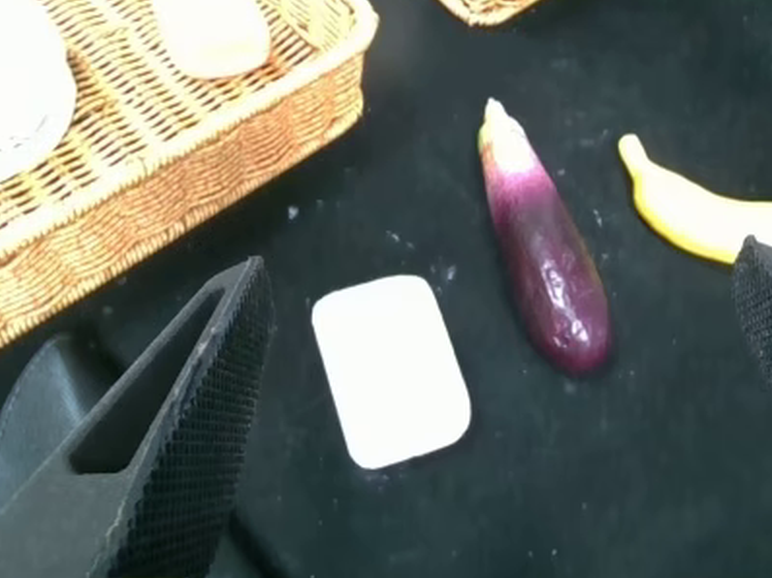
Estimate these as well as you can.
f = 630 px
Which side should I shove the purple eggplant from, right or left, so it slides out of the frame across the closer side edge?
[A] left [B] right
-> [A] left
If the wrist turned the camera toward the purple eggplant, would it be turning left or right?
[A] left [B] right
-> [B] right
